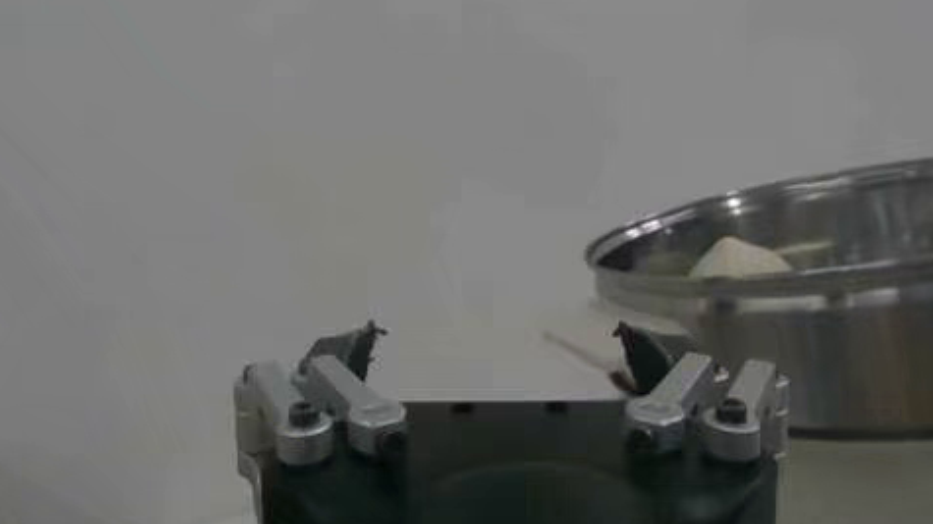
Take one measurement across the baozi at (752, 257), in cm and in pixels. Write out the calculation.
True size ≈ 5.2 cm
Endpoints: (702, 257), (782, 257)
Size in the image = 782 - 702 = 80 px
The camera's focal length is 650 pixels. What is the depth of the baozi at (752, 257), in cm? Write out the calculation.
Distance from the camera = focal length · true size / size in the image = 650 · 5.2 / 80 = 42.2 cm
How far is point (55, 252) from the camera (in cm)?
64.7
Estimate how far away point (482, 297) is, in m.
0.699
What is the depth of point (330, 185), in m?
0.669
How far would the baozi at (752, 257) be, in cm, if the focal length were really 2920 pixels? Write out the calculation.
Distance from the camera = focal length · true size / size in the image = 2920 · 5.2 / 80 = 189.8 cm
